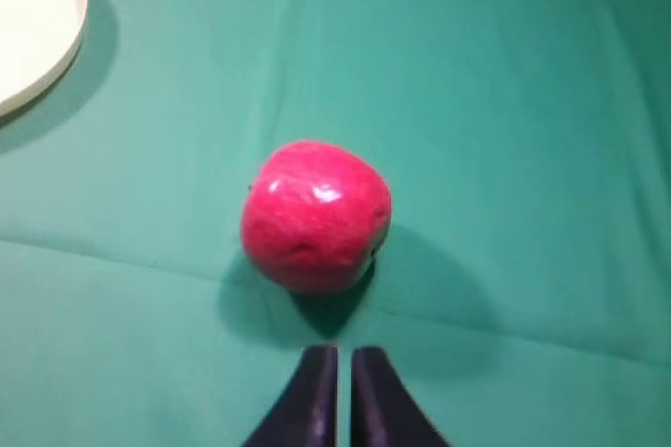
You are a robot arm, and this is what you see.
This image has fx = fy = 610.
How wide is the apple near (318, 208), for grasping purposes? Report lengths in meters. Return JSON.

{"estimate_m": 0.072}

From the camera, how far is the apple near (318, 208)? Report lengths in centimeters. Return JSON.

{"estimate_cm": 29.5}

